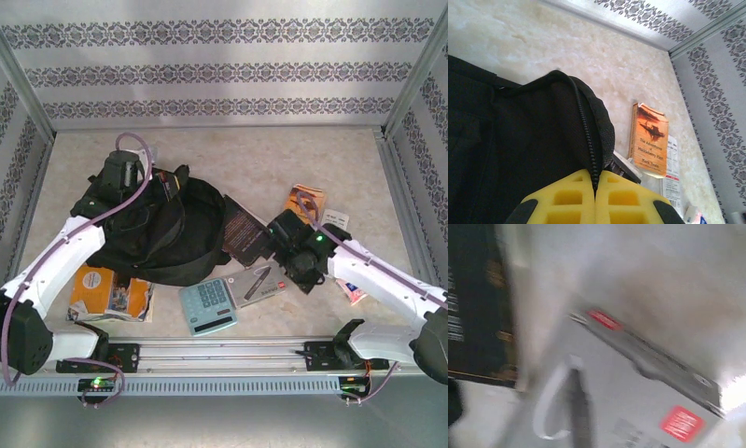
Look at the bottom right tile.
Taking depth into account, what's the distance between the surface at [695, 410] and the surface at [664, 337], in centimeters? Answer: ~4.7 centimeters
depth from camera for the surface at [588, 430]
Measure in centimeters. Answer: ~15.5 centimeters
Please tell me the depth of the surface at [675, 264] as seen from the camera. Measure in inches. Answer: ~6.1 inches
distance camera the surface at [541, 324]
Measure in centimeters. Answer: ~18.9 centimeters
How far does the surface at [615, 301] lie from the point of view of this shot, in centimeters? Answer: ~17.0 centimeters
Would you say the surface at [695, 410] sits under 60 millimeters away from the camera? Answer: no
